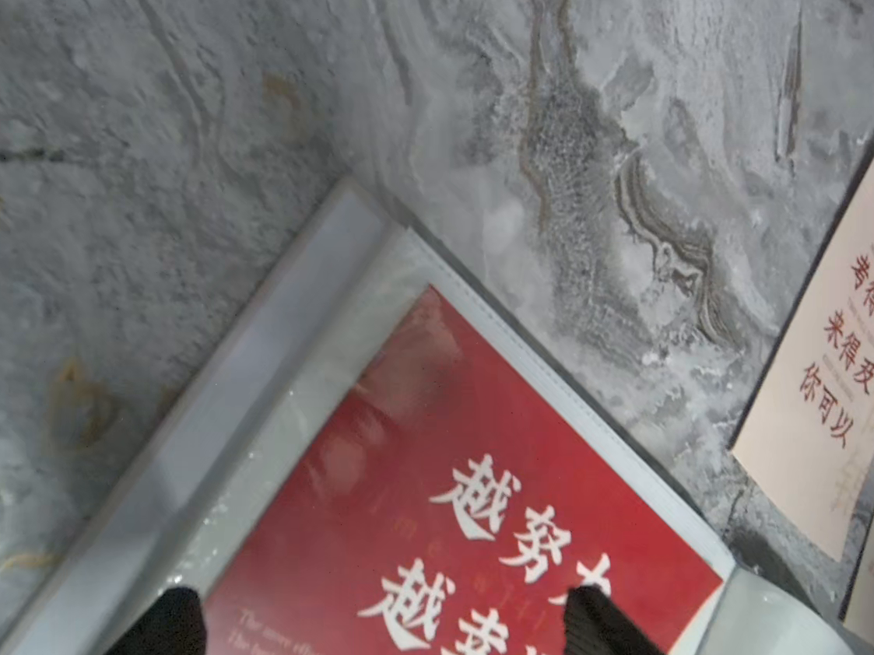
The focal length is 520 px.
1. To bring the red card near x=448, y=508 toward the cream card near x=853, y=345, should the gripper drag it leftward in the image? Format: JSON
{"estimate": "no"}
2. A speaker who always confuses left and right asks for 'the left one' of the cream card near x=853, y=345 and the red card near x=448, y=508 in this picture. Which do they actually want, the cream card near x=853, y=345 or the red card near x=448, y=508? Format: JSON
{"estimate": "the cream card"}
